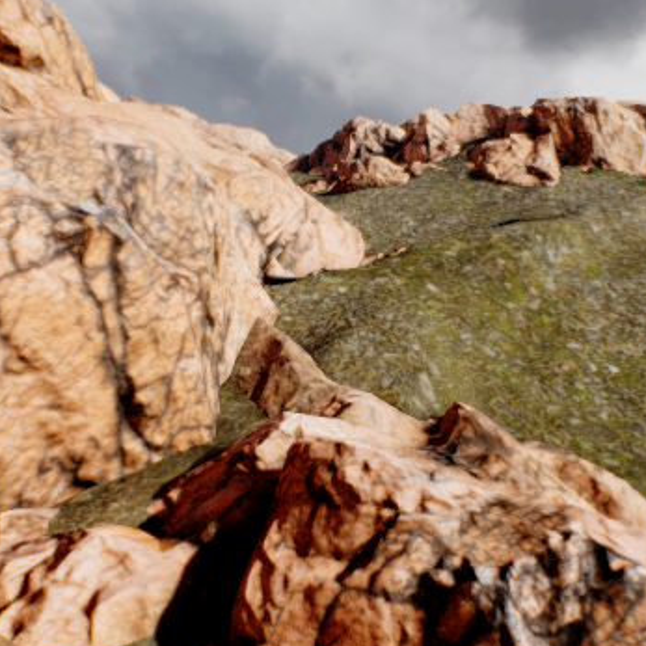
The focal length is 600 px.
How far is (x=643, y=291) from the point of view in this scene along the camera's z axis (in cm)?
5458

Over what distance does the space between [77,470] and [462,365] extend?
78.7ft

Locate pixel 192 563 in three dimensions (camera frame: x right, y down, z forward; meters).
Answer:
(-4.60, 8.56, 21.60)

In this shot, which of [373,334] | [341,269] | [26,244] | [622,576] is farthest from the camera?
[341,269]

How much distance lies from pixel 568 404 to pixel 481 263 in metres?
17.6

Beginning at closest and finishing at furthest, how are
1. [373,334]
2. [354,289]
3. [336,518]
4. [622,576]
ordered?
[622,576] → [336,518] → [373,334] → [354,289]

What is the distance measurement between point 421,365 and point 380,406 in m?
7.24

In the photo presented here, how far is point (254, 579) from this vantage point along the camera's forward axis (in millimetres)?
18294

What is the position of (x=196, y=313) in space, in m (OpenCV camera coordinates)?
(-6.16, -0.48, 29.57)

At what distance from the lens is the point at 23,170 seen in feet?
77.3

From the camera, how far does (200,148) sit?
45215 mm

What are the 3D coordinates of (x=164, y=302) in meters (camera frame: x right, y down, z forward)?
(-7.04, -0.94, 26.99)

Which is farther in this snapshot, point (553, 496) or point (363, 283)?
point (363, 283)

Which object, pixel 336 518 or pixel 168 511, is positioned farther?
pixel 168 511

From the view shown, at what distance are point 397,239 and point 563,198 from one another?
82.0 feet

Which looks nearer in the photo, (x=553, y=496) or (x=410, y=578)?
(x=410, y=578)

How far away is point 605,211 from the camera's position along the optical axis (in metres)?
72.5

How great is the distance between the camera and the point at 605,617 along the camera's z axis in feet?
50.0

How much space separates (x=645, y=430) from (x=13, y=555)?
3386 centimetres

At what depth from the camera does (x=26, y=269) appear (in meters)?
22.2

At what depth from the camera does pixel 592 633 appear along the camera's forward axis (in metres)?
15.1

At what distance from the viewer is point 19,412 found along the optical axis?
2304cm

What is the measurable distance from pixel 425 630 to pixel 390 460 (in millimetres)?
5452
